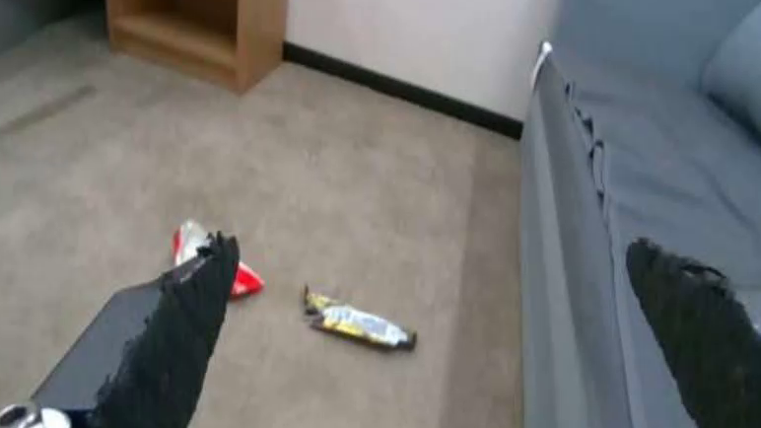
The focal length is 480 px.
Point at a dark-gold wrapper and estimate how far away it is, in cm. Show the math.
Location: (361, 323)
Edges: (305, 305), (413, 348)
Span in pixels = √((413 - 305)² + (348 - 305)²) = 116 px
Physical span ≈ 19.0 cm
Distance = focal length · physical span / span in pixels = 480 · 19.0 / 116 = 78.6 cm
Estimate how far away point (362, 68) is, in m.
1.584
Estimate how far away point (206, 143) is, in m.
1.126
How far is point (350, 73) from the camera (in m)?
1.593
